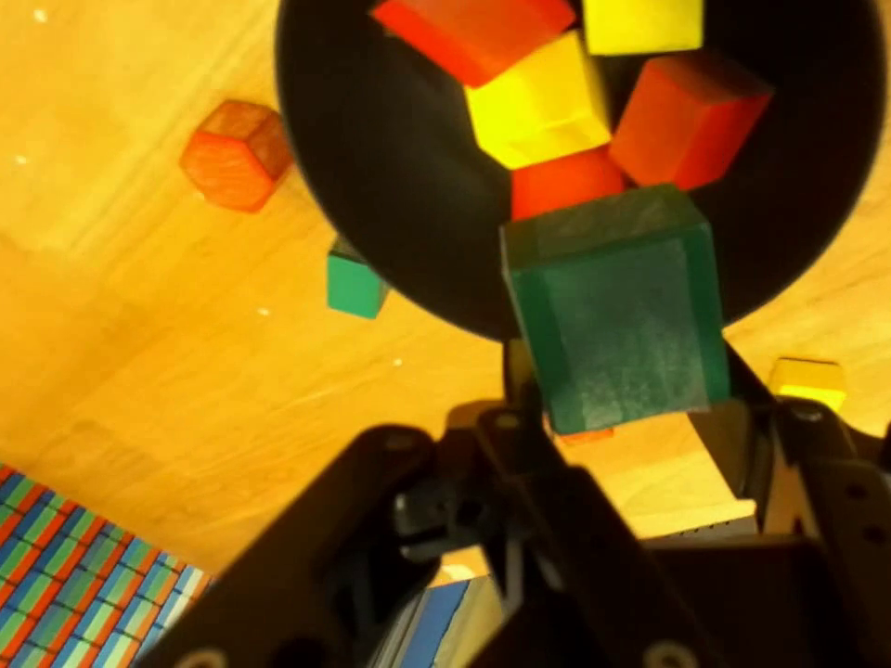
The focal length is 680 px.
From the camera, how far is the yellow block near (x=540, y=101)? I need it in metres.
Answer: 0.213
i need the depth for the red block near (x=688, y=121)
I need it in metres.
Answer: 0.206
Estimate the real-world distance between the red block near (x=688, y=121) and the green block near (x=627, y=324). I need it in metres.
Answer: 0.100
